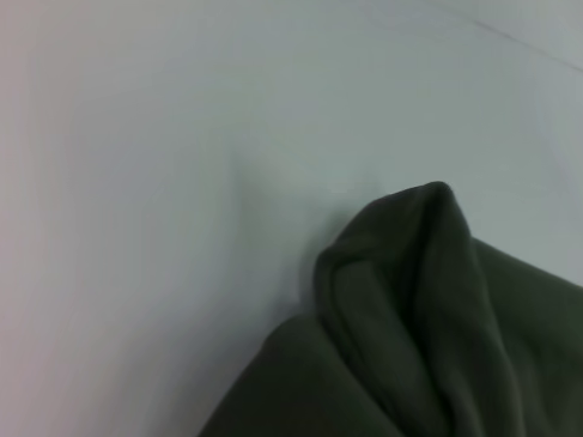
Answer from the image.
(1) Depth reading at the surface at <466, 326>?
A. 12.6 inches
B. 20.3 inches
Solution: A.
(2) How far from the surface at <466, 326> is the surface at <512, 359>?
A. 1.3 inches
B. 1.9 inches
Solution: B.
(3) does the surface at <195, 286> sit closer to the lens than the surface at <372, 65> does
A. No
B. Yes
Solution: B.
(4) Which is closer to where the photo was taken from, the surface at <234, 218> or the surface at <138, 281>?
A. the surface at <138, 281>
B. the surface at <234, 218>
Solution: A.
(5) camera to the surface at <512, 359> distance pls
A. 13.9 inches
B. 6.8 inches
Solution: A.
